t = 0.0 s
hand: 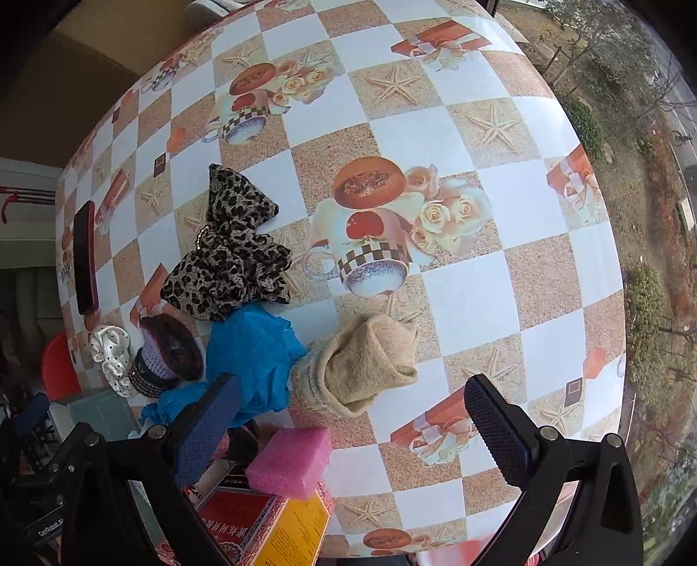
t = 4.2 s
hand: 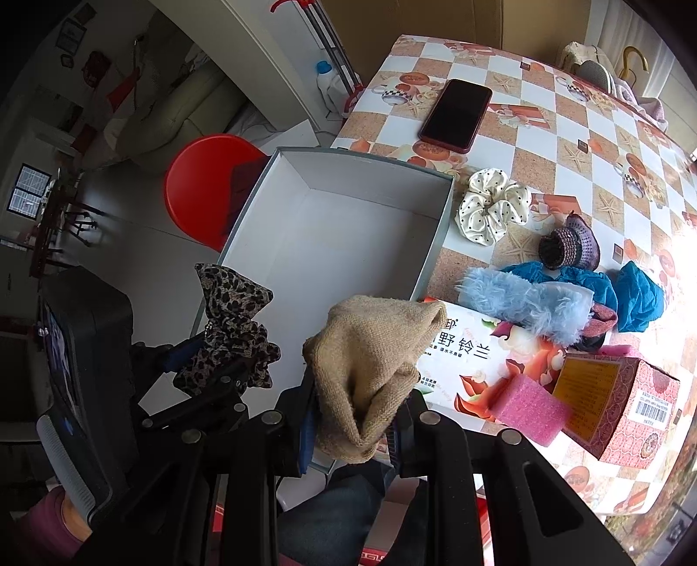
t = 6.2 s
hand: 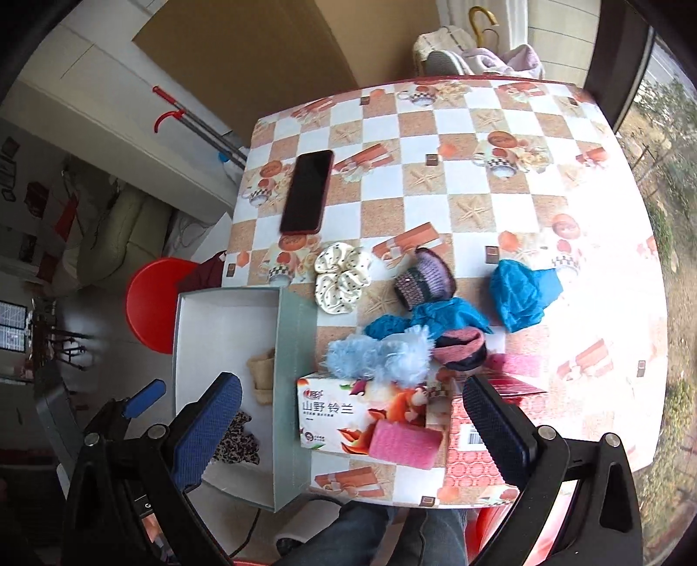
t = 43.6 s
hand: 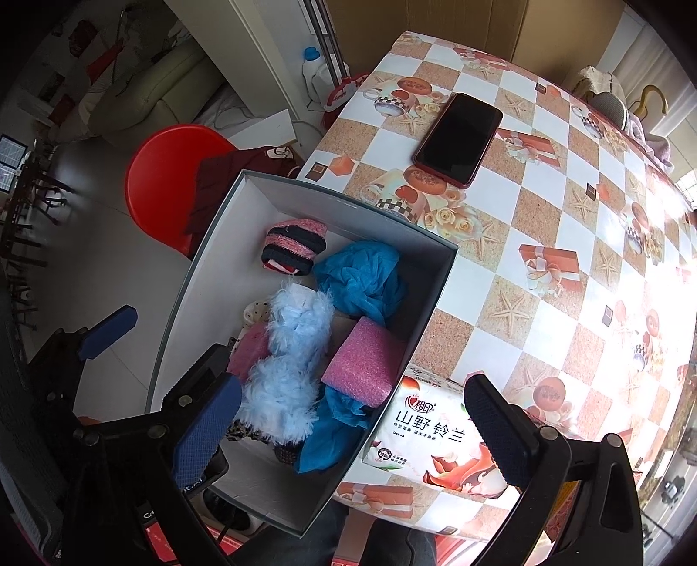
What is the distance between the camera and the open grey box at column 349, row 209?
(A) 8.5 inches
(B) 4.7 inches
(A) 8.5 inches

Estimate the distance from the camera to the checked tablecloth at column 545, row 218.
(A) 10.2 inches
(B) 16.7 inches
(A) 10.2 inches

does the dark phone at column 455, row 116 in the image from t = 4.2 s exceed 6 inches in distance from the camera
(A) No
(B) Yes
(B) Yes

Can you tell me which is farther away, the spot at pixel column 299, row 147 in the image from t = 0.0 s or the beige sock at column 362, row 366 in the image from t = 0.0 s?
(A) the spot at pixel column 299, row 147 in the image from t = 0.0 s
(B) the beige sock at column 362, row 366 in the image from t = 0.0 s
(A) the spot at pixel column 299, row 147 in the image from t = 0.0 s

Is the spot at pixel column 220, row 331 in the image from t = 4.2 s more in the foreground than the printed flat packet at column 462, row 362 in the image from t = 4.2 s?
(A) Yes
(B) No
(A) Yes

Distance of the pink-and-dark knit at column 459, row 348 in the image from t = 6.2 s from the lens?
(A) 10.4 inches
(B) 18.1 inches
(A) 10.4 inches

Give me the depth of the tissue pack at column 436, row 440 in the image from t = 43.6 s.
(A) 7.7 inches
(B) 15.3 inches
(A) 7.7 inches

